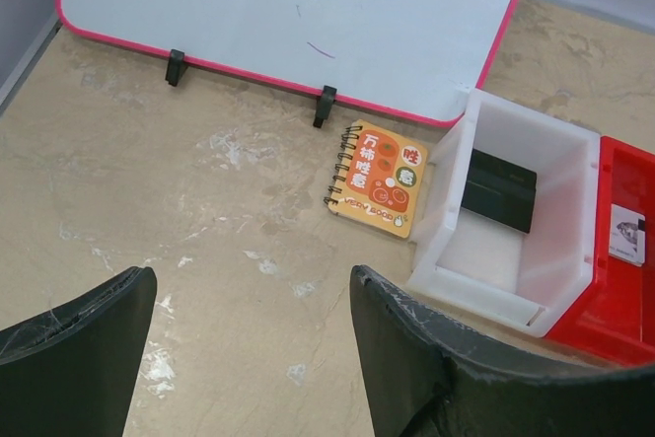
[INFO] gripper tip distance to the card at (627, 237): 44 cm
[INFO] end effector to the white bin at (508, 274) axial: 14 cm
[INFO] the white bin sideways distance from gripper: Right 23 cm
